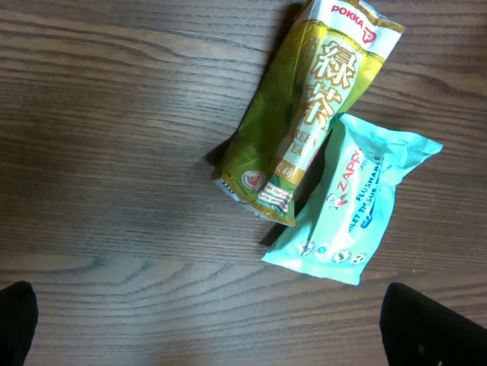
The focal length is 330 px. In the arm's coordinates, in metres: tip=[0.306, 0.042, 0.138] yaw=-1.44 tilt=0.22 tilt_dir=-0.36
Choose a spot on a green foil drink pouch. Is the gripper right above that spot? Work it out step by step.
Green foil drink pouch: pixel (340, 41)
Going straight down, the gripper lands at: (180, 177)
Gap right in the picture: about 0.082 m
Gap up in the picture: about 0.085 m
Picture right, in the arm's axes = (cos(yaw), sin(yaw)) = (cos(-1.44), sin(-1.44)) = (0.130, -0.991)
Picture up, in the arm's axes = (-sin(yaw), cos(yaw)) = (0.991, 0.130)
Move = gap right * picture right + gap up * picture up = 0.082 * (0.130, -0.991) + 0.085 * (0.991, 0.130) = (0.095, -0.070) m
Goal = tip + move = (0.306, 0.042) + (0.095, -0.070) = (0.401, -0.028) m
Distance to move = sqrt(0.095^2 + (-0.070)^2) = 0.118 m
Lined up (within 0.02 m)? 0.118 >= 0.02, so no
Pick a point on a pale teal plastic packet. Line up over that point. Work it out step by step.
Pale teal plastic packet: pixel (325, 248)
Going straight down, the gripper lands at: (180, 177)
Gap right in the picture: about 0.100 m
Gap up in the picture: about -0.046 m
Picture right, in the arm's axes = (cos(yaw), sin(yaw)) = (cos(-1.44), sin(-1.44)) = (0.130, -0.991)
Picture up, in the arm's axes = (-sin(yaw), cos(yaw)) = (0.991, 0.130)
Move = gap right * picture right + gap up * picture up = 0.100 * (0.130, -0.991) + (-0.046) * (0.991, 0.130) = (-0.033, -0.105) m
Goal = tip + move = (0.306, 0.042) + (-0.033, -0.105) = (0.273, -0.063) m
Distance to move = sqrt((-0.033)^2 + (-0.105)^2) = 0.110 m
Lined up before moving (within 0.02 m)? 0.110 >= 0.02, so no
